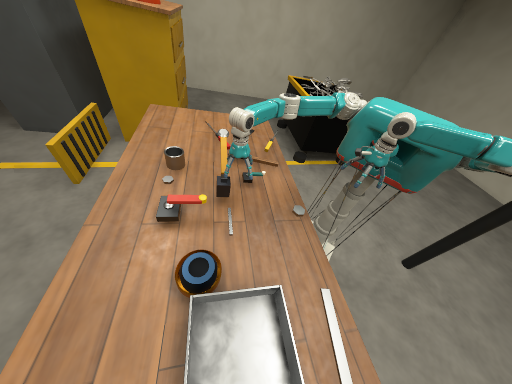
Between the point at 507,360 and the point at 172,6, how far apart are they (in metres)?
4.369

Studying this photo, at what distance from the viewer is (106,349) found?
47.0cm

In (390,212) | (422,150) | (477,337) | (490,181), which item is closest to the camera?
(422,150)

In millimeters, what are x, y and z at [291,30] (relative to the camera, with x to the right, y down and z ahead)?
(710, -3230, 3629)

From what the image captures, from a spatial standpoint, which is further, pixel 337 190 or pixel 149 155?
pixel 337 190

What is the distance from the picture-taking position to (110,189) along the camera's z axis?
31.63 inches

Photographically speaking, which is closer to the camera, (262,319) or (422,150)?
(262,319)

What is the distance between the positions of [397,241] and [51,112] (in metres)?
4.251

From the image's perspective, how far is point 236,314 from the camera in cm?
57.0

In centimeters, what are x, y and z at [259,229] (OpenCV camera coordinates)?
(1.6, 16.8, 81.2)

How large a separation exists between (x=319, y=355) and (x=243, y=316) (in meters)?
0.253

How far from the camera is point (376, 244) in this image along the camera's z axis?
2020 mm

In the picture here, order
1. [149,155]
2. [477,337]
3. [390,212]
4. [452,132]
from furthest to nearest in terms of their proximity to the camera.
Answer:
[390,212] → [477,337] → [149,155] → [452,132]

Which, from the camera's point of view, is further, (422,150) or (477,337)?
(477,337)

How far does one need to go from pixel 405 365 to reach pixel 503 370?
2.821ft

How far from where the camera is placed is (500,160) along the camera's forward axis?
0.461 m

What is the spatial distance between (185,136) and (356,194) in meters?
1.135

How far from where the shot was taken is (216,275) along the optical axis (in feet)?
1.974

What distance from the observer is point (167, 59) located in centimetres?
183.0

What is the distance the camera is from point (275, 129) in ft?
11.385

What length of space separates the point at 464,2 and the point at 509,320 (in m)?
5.821

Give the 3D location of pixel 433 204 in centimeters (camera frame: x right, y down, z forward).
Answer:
(271.6, 19.1, 277.6)

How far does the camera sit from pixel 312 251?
2.584ft
